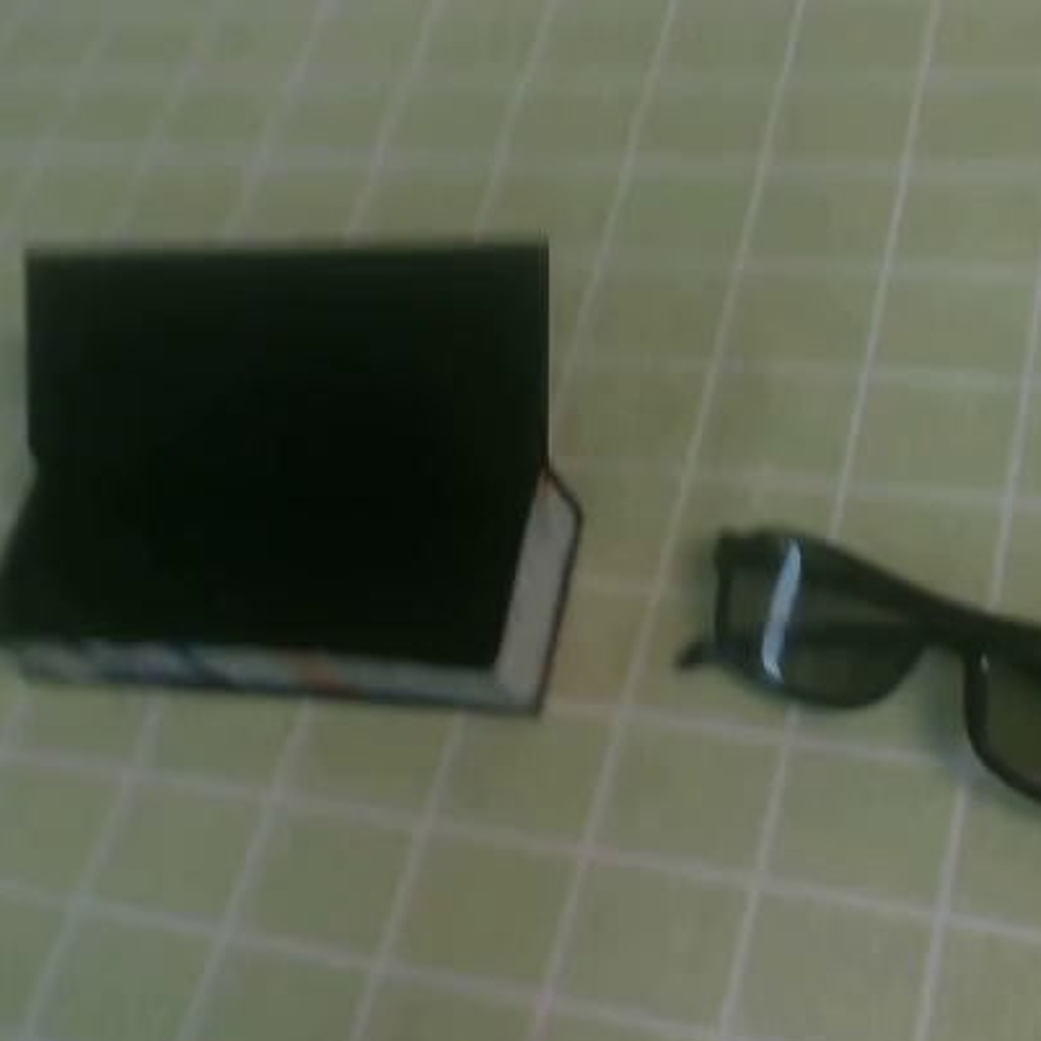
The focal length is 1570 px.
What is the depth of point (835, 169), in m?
0.534
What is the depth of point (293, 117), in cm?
61.8
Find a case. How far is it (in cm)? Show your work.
Pixel: (280, 470)
Opposite edges: (30, 441), (557, 480)
Span in the image = √((557 − 30)² + (480 − 441)²) = 528 px
Physical span ≈ 16.1 cm
Depth = focal length × physical span ÷ span in the image = 1570 × 16.1 ÷ 528 = 47.9 cm
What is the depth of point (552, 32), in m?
0.607
